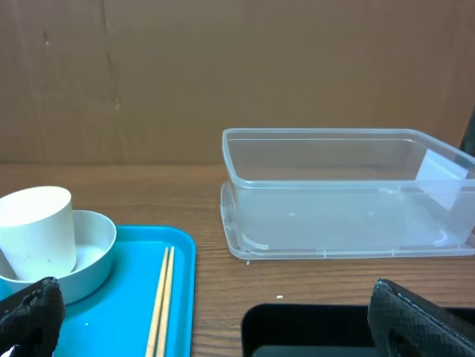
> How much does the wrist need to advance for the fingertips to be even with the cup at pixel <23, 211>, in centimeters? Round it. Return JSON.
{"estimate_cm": 21}
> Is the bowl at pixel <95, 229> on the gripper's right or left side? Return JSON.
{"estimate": "left"}
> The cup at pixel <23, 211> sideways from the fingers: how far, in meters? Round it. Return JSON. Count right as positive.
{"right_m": -0.20}
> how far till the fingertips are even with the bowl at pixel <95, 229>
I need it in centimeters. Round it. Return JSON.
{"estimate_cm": 25}
